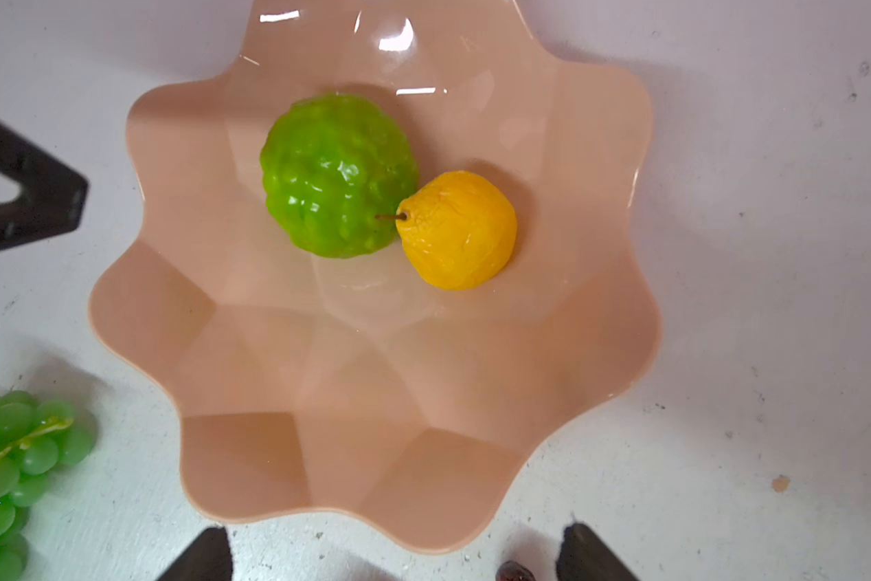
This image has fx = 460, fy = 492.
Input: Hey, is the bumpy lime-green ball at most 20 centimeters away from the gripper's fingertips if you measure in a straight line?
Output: yes
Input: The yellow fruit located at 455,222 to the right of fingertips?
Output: yes
